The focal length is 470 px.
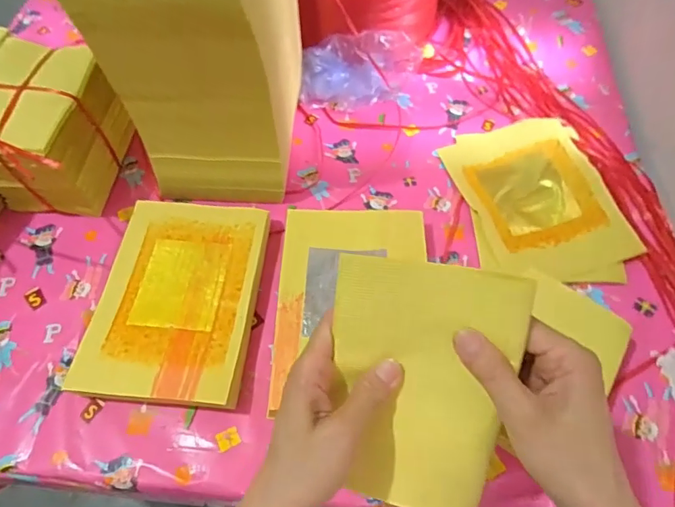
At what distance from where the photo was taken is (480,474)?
294 mm

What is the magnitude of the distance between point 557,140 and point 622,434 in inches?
14.06

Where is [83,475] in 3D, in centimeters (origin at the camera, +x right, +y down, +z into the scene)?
(-23.4, 20.4, 42.9)

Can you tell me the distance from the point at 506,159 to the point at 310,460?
18.92 inches

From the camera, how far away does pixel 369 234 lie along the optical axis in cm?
52.1

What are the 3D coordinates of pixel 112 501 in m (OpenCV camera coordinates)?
(-0.483, 0.530, 0.999)

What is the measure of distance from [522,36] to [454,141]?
25.4 centimetres

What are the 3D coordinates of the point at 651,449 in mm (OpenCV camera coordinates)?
(292, 181, 433)

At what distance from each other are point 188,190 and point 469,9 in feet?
1.793

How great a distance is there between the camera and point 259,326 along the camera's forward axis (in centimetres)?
50.7

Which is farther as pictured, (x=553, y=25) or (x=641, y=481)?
(x=553, y=25)

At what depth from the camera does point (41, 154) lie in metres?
0.478

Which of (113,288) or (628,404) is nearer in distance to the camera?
(628,404)

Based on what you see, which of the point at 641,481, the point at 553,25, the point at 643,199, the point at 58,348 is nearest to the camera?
the point at 641,481

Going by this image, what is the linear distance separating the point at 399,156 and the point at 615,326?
1.077 ft

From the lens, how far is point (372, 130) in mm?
657

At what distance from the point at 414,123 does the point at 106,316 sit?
46.5 centimetres

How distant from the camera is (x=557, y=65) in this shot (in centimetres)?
71.3

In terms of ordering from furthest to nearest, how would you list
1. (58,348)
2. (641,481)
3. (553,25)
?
(553,25) > (58,348) > (641,481)

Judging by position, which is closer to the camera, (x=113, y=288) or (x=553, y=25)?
(x=113, y=288)

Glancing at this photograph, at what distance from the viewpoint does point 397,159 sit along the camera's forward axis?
0.626 m

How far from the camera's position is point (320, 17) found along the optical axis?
0.689 meters

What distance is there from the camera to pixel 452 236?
559 mm
